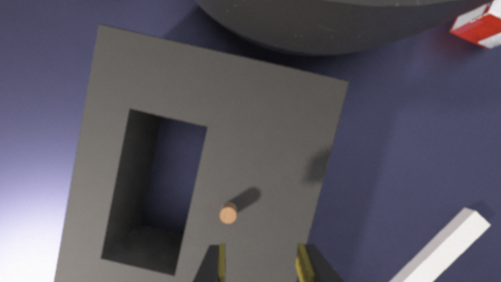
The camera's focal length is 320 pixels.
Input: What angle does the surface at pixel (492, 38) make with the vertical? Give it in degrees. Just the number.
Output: 0
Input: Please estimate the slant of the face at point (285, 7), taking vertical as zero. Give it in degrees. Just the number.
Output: 0
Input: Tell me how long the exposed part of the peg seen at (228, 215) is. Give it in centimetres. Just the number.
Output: 1.1
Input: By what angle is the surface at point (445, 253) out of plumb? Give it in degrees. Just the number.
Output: 90
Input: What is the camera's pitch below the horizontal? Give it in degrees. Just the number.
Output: 88
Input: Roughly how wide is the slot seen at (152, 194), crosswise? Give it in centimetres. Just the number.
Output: 3.5
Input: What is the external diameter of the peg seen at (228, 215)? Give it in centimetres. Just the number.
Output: 0.7
